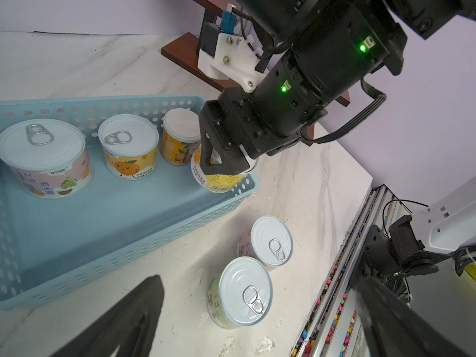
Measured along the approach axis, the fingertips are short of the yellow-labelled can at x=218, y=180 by 169 millimetres.
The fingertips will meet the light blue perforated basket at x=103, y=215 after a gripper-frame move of 222 millimetres to the left, 89 millimetres down and 167 millimetres forward.
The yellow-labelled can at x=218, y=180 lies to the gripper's left.
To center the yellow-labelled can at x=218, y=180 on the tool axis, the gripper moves 56 millimetres to the left and 38 millimetres down.
